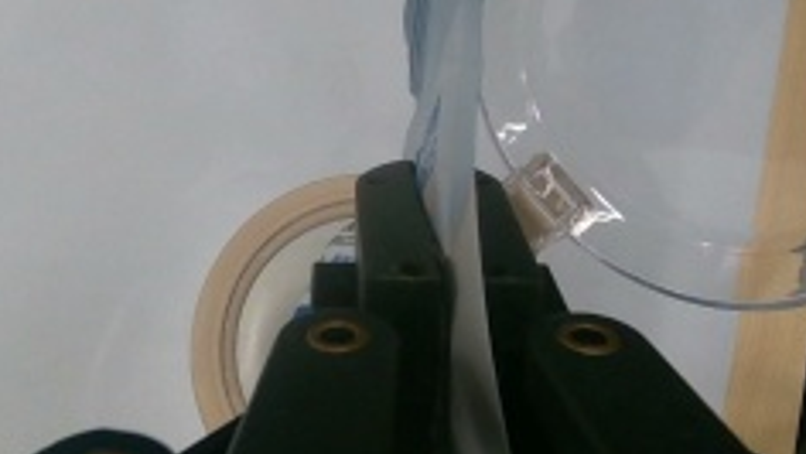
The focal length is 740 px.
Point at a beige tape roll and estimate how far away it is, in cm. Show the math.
Position in the image: (257, 274)
Edge pixels: (196, 393), (316, 182)
Span in the image = sqrt((316 - 196)**2 + (393 - 182)**2) = 243 px
Real span ~ 5.3 cm
Depth = focal length * real span / span in the image = 740 * 5.3 / 243 = 16.1 cm
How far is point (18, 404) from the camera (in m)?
0.235
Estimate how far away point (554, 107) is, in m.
0.152
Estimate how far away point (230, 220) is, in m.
0.257
